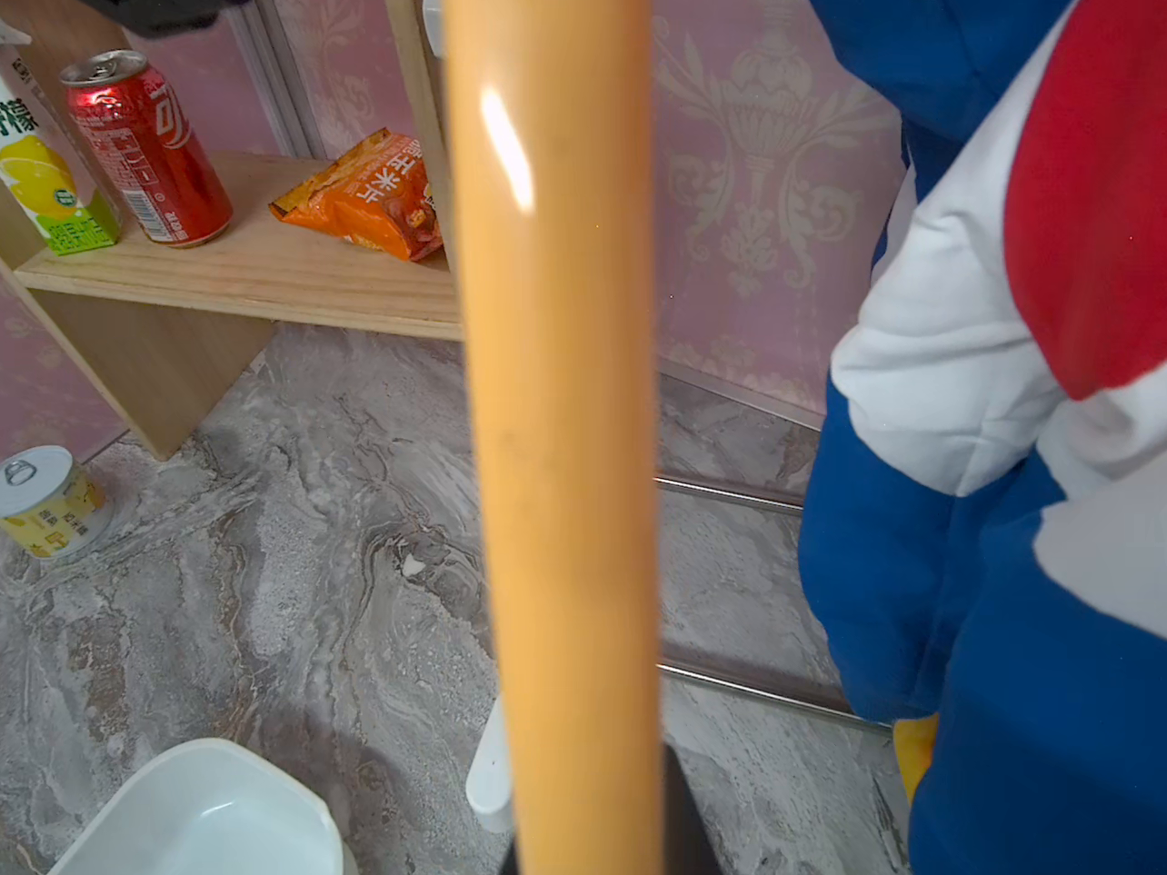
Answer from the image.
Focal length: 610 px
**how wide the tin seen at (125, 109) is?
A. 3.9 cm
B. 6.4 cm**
B

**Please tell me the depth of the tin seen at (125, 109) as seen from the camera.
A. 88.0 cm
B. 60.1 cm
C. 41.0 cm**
C

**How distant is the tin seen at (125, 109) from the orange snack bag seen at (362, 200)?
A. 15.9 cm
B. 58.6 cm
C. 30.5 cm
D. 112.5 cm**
A

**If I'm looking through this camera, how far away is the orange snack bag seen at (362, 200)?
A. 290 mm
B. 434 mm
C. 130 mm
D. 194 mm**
B

